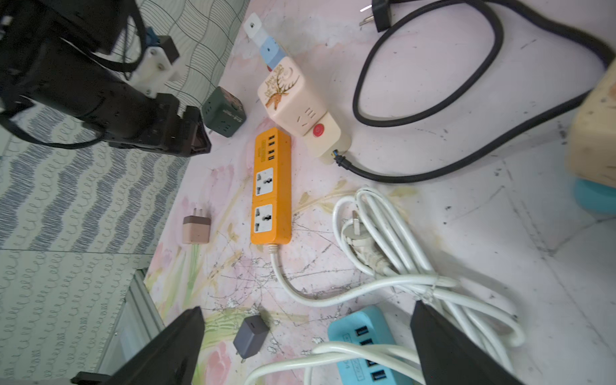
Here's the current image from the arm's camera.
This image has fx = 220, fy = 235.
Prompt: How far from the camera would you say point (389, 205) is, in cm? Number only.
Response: 20.5

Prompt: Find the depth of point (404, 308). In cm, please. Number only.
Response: 21.6

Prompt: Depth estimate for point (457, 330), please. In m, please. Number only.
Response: 0.076

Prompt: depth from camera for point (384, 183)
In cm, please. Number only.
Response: 25.4

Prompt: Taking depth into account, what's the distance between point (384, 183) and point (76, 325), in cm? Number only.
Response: 71.7

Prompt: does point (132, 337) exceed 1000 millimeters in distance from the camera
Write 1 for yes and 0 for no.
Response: 0

